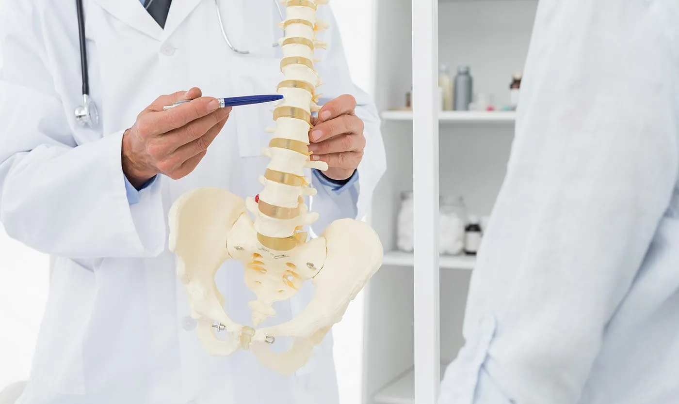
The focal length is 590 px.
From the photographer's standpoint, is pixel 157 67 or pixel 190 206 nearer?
pixel 190 206

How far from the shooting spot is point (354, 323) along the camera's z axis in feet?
4.79

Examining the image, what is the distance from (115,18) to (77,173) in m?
0.20

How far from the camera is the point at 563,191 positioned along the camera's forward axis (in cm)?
30

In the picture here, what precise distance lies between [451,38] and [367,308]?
81 cm

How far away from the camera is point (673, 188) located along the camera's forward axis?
1.01 feet

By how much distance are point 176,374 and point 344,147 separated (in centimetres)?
34

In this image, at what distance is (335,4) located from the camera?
1261 millimetres

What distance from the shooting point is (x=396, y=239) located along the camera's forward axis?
62.5 inches

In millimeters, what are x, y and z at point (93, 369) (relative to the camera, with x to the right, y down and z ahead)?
(-284, 194, 684)

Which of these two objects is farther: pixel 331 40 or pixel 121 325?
pixel 331 40

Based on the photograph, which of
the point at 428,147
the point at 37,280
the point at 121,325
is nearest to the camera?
the point at 428,147

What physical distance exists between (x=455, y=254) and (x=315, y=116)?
91cm

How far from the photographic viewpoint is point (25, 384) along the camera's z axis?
3.37ft

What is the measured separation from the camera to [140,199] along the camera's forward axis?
63 cm

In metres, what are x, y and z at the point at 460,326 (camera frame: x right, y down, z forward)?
(0.35, 0.36, 1.71)

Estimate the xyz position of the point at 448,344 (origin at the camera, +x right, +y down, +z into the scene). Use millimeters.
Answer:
(316, 413, 1714)

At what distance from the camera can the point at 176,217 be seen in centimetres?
49

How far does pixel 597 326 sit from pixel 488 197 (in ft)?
4.68

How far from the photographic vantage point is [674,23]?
0.29 meters

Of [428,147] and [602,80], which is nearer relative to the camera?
[602,80]

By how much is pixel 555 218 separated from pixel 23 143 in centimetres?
58

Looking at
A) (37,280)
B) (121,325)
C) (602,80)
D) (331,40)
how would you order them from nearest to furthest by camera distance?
(602,80) → (121,325) → (331,40) → (37,280)
